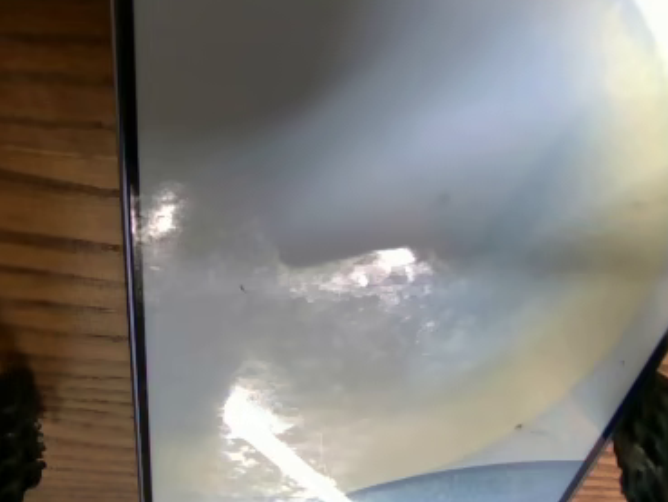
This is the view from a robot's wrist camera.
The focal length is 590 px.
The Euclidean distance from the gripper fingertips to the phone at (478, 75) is 59 millimetres.
